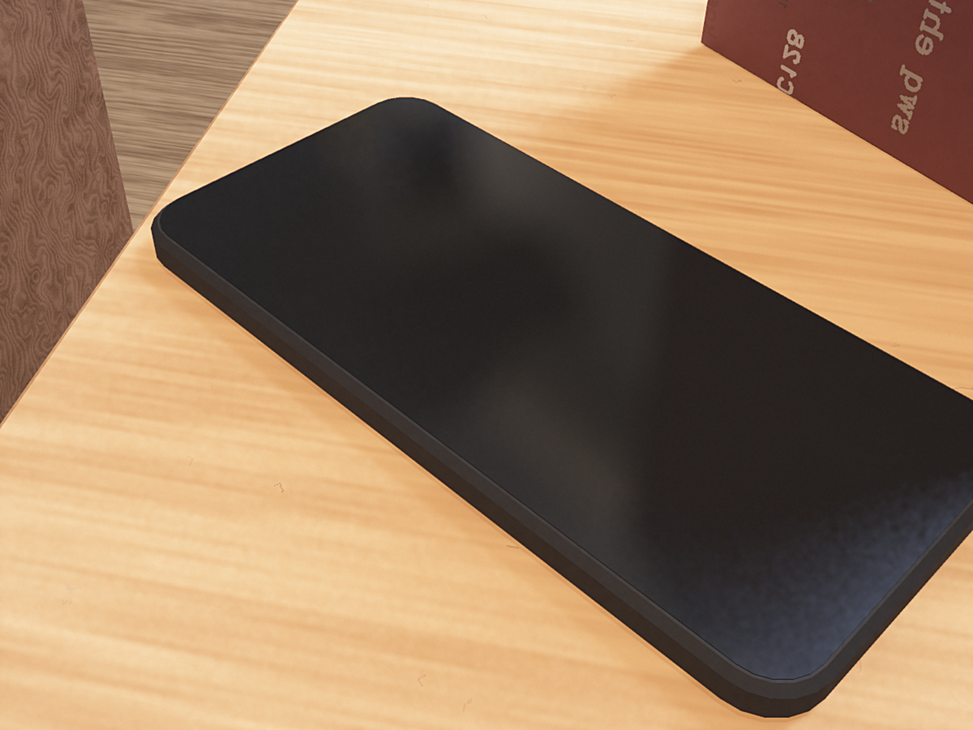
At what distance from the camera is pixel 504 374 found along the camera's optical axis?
205 mm

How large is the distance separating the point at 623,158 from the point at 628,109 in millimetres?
21

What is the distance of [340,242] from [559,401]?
5.9cm

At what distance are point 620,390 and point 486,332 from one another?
0.088 ft

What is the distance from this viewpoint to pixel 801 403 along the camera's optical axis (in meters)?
0.202

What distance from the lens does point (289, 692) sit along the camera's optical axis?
168 mm

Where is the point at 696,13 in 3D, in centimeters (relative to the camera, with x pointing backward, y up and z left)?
(-32.3, 9.5, -5.7)

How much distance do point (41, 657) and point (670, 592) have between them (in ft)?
0.300

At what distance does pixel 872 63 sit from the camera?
0.267 m

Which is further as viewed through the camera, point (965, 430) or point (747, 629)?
point (965, 430)

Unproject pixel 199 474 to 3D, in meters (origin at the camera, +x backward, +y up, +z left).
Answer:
(-0.198, -0.018, 0.048)

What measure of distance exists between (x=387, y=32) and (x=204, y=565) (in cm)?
17.4

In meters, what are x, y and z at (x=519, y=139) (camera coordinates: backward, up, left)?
(-0.275, 0.052, -0.008)

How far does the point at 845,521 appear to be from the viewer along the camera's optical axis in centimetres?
18.3

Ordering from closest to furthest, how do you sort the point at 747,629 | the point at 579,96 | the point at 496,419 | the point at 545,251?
the point at 747,629
the point at 496,419
the point at 545,251
the point at 579,96

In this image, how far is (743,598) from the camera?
17.2 cm

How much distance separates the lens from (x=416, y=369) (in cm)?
20.6

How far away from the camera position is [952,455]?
0.636 ft

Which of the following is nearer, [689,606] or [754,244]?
[689,606]

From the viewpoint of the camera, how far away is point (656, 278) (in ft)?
0.740

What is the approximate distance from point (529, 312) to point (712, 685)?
0.256ft

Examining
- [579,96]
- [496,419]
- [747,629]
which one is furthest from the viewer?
[579,96]
